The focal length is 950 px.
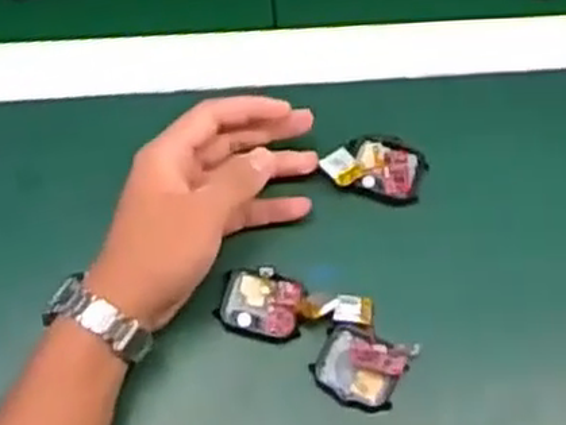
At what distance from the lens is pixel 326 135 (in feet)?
1.90

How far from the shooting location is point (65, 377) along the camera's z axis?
46.9 centimetres

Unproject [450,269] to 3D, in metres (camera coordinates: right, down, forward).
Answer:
(0.097, 0.033, 0.544)

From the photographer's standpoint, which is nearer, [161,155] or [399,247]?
[161,155]

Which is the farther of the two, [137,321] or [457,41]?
[457,41]

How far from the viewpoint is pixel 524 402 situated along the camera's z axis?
51.9 cm

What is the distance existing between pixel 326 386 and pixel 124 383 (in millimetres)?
107

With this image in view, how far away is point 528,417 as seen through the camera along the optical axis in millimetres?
516

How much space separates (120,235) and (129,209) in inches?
0.54

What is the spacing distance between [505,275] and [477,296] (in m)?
0.02

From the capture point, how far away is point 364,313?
52.7cm

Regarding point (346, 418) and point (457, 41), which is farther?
point (457, 41)

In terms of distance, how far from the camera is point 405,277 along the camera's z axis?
54.4 centimetres

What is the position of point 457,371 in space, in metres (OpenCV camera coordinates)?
(0.097, 0.088, 0.526)

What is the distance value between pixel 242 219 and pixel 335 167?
2.44 inches

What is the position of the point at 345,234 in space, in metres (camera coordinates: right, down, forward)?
(0.036, 0.012, 0.551)

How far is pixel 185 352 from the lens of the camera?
52.3 cm

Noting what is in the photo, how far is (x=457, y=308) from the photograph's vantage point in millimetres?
538

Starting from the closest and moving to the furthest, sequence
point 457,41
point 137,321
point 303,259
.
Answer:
point 137,321, point 303,259, point 457,41

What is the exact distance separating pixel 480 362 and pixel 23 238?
1.041ft

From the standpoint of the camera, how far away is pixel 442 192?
55.3 cm

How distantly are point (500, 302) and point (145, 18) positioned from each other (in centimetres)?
29.7

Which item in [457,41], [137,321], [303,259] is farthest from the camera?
[457,41]
